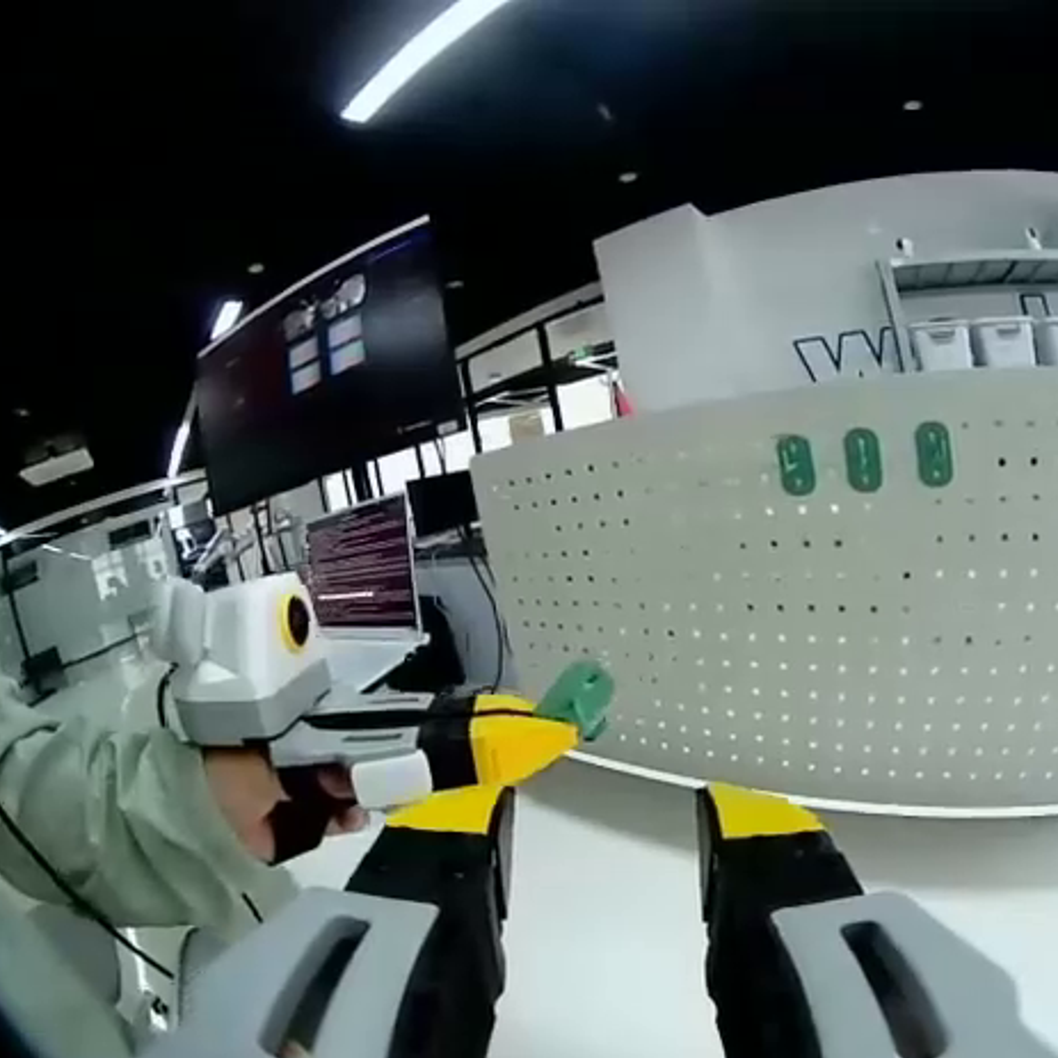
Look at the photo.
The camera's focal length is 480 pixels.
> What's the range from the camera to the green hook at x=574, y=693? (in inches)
8.0 inches.
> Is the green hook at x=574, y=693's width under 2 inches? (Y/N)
Y.
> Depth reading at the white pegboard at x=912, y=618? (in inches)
11.8 inches.
